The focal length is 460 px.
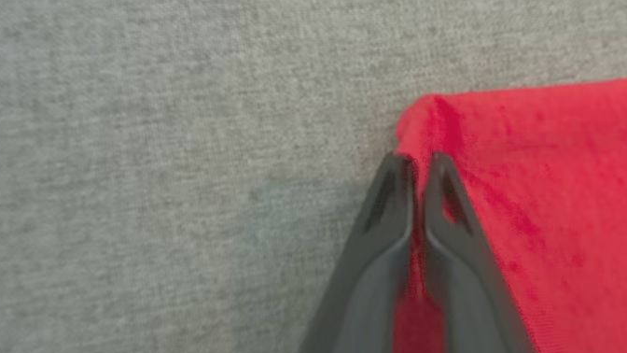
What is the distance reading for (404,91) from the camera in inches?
3.60

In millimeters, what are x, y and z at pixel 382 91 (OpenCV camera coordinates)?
(14, -18, 92)

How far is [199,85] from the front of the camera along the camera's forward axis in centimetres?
9.6

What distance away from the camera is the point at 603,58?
87 mm

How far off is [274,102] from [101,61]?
0.118ft

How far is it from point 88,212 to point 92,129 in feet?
0.05

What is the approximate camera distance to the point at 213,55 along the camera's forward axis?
3.79 inches

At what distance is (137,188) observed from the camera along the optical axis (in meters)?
0.10

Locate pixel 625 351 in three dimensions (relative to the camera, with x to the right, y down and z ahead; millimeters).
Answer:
(63, 36, 84)

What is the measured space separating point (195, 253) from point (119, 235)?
0.01 metres

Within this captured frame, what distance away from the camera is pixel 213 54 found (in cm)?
9.6

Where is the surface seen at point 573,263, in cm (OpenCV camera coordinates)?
(5.3, 1.8, 8.6)

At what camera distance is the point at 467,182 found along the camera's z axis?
0.09 metres

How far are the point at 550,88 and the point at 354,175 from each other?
0.149 ft

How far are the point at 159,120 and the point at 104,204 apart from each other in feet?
0.06

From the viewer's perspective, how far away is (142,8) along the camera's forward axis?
98 mm

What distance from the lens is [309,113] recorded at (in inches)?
3.68

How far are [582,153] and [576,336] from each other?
38 mm
